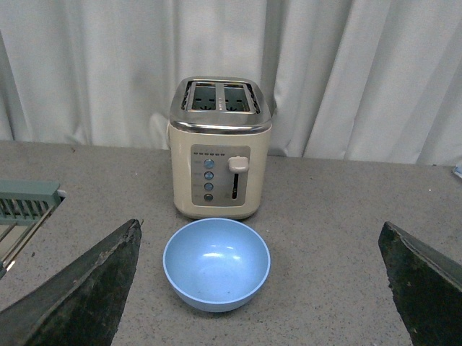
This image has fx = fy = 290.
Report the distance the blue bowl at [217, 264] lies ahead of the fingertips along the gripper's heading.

22.0 cm.

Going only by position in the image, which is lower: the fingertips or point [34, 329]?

Point [34, 329].

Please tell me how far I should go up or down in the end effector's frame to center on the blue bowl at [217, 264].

Down 25.3 cm.

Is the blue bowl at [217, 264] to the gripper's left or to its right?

Left.

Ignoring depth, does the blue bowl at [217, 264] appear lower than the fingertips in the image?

Yes.

